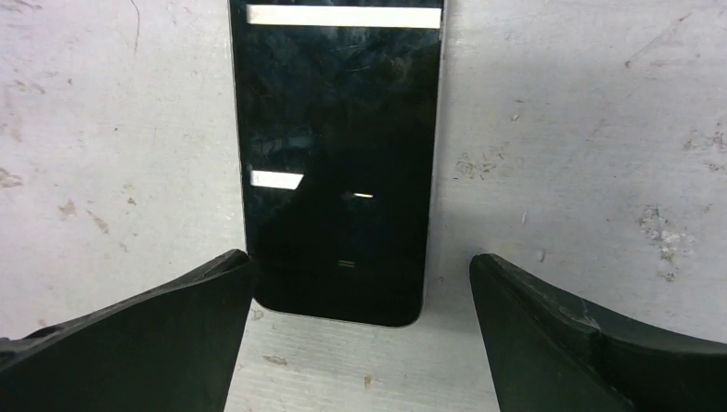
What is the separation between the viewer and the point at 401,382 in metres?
0.171

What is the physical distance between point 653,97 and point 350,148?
0.323ft

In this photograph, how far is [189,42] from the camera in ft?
0.480

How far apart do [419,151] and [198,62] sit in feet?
0.286

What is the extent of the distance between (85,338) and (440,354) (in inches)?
5.12

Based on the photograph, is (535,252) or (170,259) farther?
(170,259)

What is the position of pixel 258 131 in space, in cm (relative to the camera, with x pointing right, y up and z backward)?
(-3.8, 2.7, -14.7)

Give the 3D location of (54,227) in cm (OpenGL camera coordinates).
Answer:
(-13.9, -1.0, -18.1)

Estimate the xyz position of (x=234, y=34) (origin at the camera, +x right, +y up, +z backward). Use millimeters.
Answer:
(-45, 60, -141)

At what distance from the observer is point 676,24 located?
0.389ft

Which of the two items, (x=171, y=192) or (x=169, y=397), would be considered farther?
(x=171, y=192)

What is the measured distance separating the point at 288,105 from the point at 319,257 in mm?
58

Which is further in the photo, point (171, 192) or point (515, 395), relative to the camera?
point (171, 192)

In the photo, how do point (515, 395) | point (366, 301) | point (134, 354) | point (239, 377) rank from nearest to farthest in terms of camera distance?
point (134, 354) → point (515, 395) → point (366, 301) → point (239, 377)

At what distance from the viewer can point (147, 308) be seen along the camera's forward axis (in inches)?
3.46

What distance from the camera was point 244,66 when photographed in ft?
0.466

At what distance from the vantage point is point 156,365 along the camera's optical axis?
0.082 metres

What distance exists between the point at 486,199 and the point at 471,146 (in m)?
0.020

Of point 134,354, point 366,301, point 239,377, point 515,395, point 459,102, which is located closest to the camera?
point 134,354

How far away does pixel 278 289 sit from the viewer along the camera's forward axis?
16.6cm

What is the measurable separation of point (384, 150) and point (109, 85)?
0.111 metres

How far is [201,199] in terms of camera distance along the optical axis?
0.164m

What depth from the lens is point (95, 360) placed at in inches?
2.53
